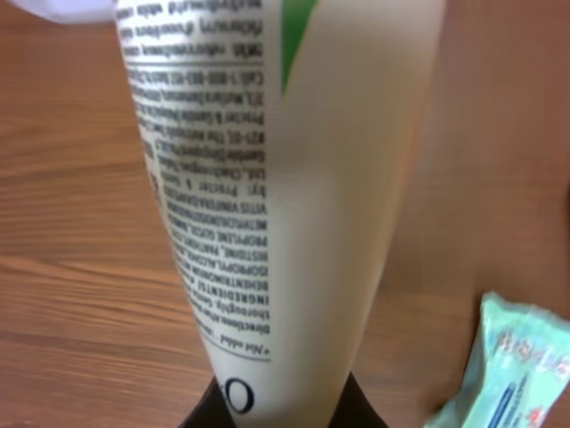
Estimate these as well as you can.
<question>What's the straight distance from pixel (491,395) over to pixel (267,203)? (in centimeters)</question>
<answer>About 30.3cm.</answer>
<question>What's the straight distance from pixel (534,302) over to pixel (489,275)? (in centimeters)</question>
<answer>About 3.9cm.</answer>
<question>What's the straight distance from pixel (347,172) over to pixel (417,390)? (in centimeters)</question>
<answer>About 30.8cm.</answer>
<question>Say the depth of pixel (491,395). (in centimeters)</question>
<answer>Somewhere near 28.3cm.</answer>
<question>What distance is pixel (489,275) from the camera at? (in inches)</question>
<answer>The camera is 11.6in from pixel (489,275).</answer>
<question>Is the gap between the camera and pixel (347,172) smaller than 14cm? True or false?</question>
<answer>true</answer>
